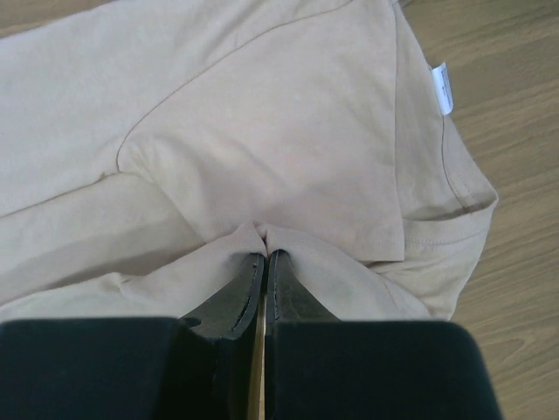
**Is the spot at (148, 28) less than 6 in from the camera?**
nope

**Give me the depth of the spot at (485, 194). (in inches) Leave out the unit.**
10.0

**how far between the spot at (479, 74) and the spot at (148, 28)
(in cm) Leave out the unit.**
23.3

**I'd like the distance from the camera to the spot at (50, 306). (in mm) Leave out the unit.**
234

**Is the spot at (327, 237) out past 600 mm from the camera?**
nope

